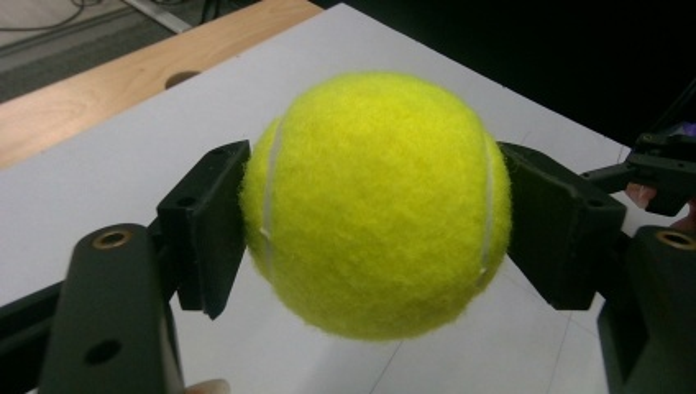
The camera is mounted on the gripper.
[INFO] the fuzzy yellow-green tennis ball grasp width: 6 centimetres
[INFO] the fuzzy yellow-green tennis ball range from camera: 7 centimetres
